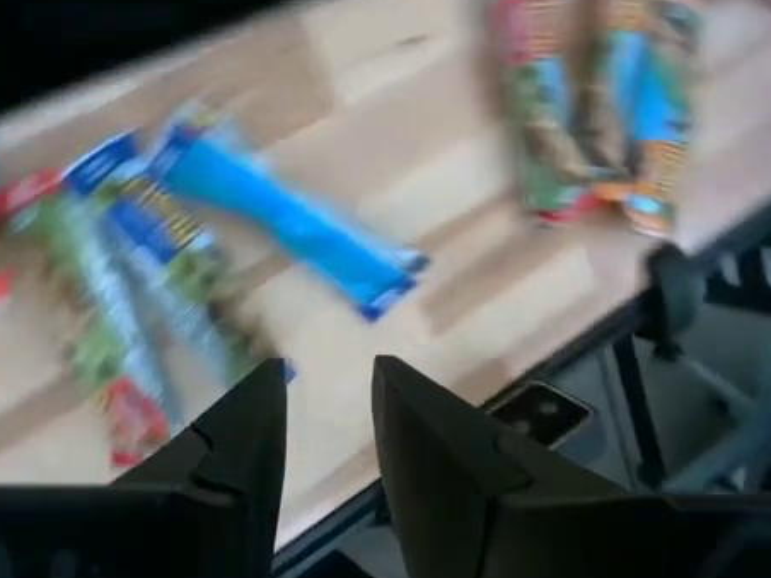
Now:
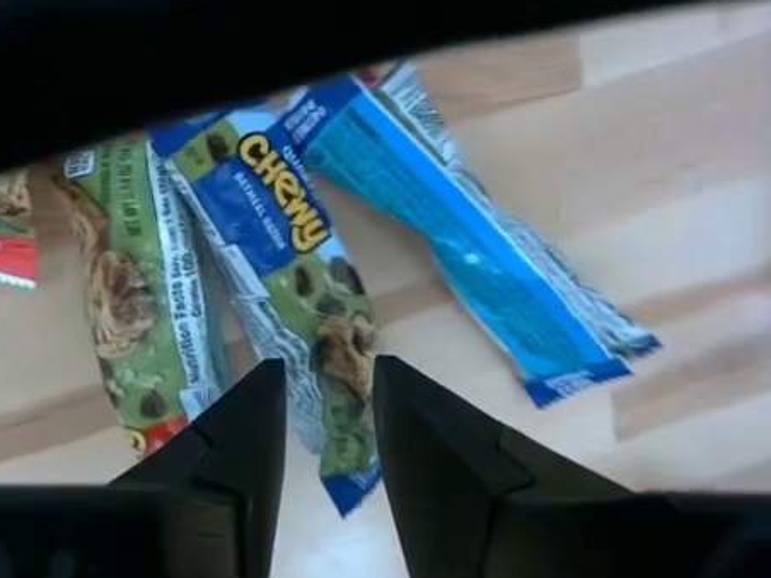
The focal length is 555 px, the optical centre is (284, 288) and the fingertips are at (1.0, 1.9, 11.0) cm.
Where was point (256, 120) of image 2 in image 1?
[137, 166]
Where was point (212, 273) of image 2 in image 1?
[128, 273]
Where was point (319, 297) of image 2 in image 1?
[202, 274]
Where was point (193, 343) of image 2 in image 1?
[126, 320]
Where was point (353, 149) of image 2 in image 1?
[202, 172]
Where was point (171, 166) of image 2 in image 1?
[86, 206]
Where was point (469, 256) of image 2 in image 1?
[296, 229]
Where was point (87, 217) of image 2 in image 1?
[38, 249]
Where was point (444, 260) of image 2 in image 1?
[280, 235]
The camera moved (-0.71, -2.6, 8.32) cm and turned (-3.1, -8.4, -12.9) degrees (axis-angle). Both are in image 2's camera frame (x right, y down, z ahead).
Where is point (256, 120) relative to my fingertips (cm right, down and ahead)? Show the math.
In image 1: (137, 166)
Lens distortion: small
Without the rotation = (137, 166) rotated by (3.1, 8.4, 12.9) degrees = (253, 117)
Disparity in x = 253 - 256 = -3 px, too small to triangulate
Depth ≈ 14.3 cm
Right of the camera = (x - centre x) × depth / focal length = (256 - 284) × 14.3 / 555 = -0.7 cm
Down from the camera = (y - centre y) × depth / focal length = (120 - 288) × 14.3 / 555 = -4.3 cm
Offset = (right, down, depth) - fingertips = (-0.7, -4.3, 14.3) - (1.0, 1.9, 11.0) = (-1.7, -6.2, 3.3) cm
Would closing now pinch that exact spot? no
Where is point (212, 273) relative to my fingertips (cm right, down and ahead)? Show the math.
In image 1: (128, 273)
Lens distortion: small
Without the rotation = (128, 273) rotated by (3.1, 8.4, 12.9) degrees = (222, 219)
Disparity in y = 219 - 273 = -54 px
Pixels from centre = 219 - 288 = -69 px
Depth = (focal length × move down - pixels from centre × move ahead) / disparity = (555 × (-2.6) - (-69) × 8.32) / (-54) = (-1443 - (-574.08)) / (-54) = -868.92 / (-54) = 16.1 cm
Right of the camera = (x - centre x) × depth / focal length = (212 - 284) × 16.1 / 555 = -2.1 cm
Down from the camera = (y - centre y) × depth / focal length = (273 - 288) × 16.1 / 555 = -0.4 cm
Offset = (right, down, depth) - fingertips = (-2.1, -0.4, 16.1) - (1.0, 1.9, 11.0) = (-3.1, -2.3, 5.1) cm
Would closing now pinch that exact spot? no
